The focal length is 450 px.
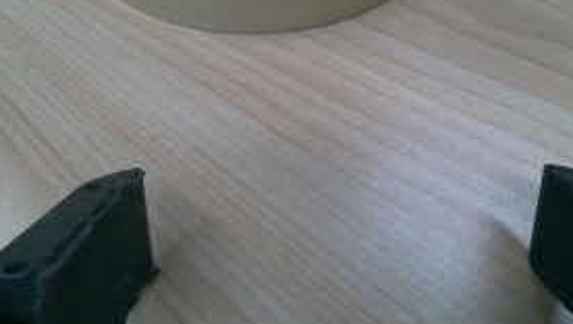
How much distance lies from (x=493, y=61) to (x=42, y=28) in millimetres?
132

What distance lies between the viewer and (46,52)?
0.131m

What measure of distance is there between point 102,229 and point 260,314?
0.136ft

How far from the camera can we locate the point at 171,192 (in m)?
0.109

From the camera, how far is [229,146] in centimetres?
11.5

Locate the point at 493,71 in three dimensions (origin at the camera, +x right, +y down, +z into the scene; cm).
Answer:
(5.8, -2.5, 12.3)

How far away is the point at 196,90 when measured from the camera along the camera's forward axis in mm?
123

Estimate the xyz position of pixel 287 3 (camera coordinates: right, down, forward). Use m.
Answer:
(0.000, -0.043, 0.122)

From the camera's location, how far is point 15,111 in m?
0.122

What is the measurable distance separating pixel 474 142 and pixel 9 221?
4.49 inches

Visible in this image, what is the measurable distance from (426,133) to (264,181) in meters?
0.043

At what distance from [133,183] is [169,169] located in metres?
0.035

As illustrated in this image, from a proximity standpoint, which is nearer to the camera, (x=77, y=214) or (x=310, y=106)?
(x=77, y=214)

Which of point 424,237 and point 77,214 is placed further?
point 424,237

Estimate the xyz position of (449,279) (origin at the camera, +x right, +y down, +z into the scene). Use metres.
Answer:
(0.036, 0.026, 0.097)

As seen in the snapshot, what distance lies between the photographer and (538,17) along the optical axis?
13.2 cm

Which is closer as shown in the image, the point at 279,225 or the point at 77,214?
the point at 77,214

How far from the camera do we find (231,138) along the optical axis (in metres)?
0.116

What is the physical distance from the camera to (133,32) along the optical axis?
0.133 metres

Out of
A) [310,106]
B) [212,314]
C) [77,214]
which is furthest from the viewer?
[310,106]

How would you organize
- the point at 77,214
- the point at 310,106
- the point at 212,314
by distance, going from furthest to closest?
the point at 310,106 → the point at 212,314 → the point at 77,214

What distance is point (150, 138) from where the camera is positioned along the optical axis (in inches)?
4.58

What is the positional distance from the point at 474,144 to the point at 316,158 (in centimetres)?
4.0
